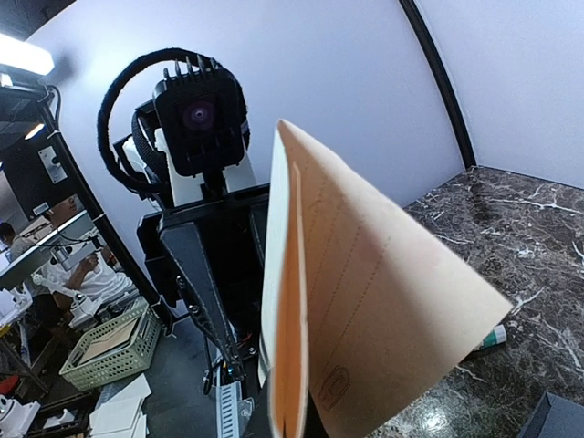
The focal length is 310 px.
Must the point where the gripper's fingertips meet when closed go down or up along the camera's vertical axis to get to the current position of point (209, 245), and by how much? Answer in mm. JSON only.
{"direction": "up", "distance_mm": 38}

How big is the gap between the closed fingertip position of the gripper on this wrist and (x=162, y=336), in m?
0.805

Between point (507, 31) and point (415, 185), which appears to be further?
point (415, 185)

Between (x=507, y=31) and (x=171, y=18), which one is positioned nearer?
(x=507, y=31)

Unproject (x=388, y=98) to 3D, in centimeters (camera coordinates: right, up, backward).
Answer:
(28.3, 33.0, -77.3)

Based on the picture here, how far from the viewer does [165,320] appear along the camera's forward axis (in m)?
0.806

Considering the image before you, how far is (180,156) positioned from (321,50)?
71.0 centimetres

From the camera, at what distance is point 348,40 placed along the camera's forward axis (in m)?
0.716

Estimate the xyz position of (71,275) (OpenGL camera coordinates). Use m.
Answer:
(-0.651, -0.169, -0.801)

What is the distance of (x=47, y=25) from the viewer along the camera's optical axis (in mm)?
553

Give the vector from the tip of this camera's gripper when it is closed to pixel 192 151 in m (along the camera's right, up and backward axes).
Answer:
(-0.044, 0.084, -0.050)

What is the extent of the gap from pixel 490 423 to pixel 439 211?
0.538m

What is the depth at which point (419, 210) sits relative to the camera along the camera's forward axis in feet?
2.451

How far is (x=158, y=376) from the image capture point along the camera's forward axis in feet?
2.005

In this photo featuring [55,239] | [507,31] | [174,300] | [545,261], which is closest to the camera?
[174,300]

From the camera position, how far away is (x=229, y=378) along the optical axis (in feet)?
1.700

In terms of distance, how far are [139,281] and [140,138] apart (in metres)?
0.668

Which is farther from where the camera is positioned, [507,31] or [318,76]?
[318,76]

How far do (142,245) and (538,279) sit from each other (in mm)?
516

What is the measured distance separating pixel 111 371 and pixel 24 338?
3.168 m

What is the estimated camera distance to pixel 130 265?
757 mm

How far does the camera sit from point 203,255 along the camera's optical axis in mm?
146

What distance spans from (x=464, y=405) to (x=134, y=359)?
684 millimetres

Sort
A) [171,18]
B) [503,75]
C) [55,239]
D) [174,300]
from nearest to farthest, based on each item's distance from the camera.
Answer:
1. [174,300]
2. [503,75]
3. [171,18]
4. [55,239]

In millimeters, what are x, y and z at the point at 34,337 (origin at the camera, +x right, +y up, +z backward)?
(-2992, -1405, -2744)

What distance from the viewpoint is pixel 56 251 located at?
75.3cm

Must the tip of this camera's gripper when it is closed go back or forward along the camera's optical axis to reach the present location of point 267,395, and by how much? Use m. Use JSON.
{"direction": "back", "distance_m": 0.020}
